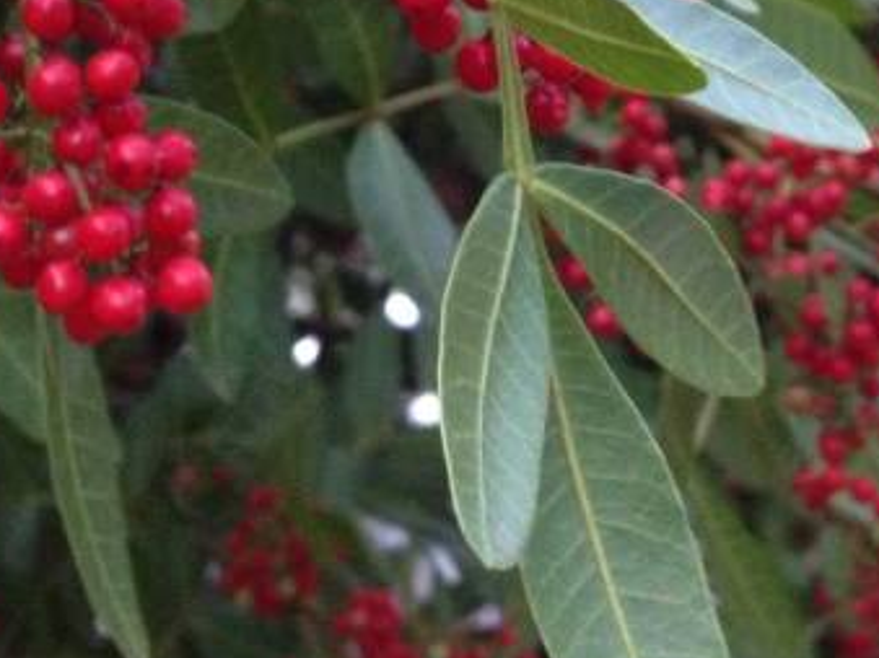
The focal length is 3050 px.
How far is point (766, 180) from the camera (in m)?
0.368
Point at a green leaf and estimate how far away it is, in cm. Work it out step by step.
Pixel: (496, 374)
Edges: (491, 566), (501, 177)
Size in the image = sqrt((501 - 491)^2 + (566 - 177)^2) = 389 px
True size ≈ 3.2 cm
Distance = focal length * true size / size in the image = 3050 * 3.2 / 389 = 25.1 cm
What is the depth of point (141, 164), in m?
0.272
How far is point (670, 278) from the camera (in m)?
0.269
